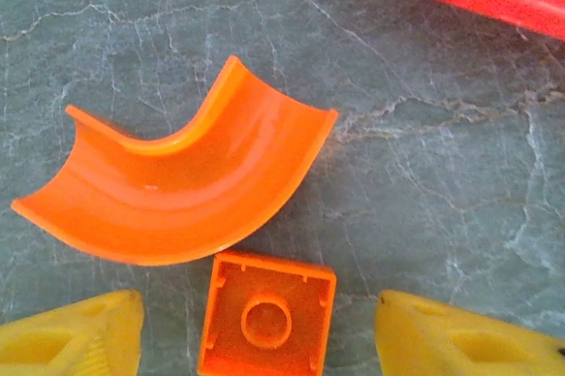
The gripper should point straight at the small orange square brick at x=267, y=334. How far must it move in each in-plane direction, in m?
0.00 m right / 0.01 m down.
